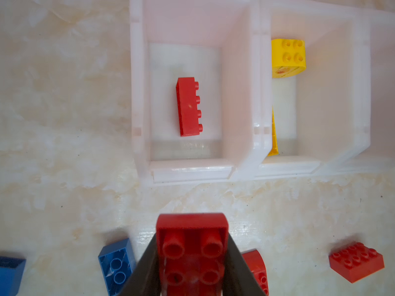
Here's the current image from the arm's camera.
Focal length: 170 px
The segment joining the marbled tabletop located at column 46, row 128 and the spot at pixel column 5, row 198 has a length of 87 mm.
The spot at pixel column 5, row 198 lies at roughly 184 mm from the camera.
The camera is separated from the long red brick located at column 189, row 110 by 192 mm.
